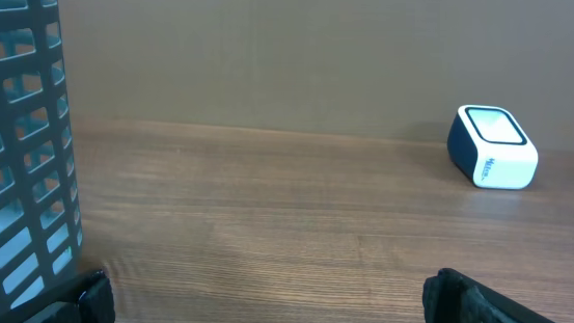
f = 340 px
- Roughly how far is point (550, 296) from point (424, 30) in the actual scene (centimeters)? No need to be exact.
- 41 cm
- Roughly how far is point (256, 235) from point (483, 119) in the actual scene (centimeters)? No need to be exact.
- 40 cm
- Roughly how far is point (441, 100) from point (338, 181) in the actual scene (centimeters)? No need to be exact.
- 27 cm
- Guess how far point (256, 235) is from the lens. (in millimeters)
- 370 mm
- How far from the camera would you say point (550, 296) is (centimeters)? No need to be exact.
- 33 cm
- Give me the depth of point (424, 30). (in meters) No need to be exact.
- 0.55 m
